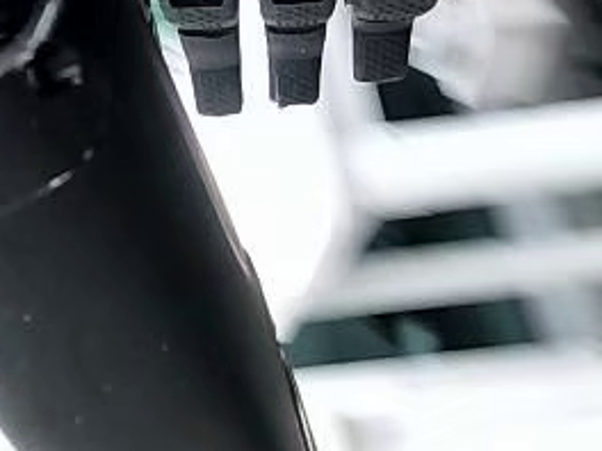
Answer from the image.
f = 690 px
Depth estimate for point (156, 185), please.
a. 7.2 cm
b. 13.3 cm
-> a
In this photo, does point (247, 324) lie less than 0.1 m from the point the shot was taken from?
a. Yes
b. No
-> a
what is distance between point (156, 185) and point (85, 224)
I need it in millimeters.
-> 9 mm.
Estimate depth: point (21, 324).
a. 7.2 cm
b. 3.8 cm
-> a
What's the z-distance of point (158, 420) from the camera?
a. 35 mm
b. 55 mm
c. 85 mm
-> c
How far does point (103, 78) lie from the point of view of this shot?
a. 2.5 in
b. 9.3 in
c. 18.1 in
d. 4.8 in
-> a
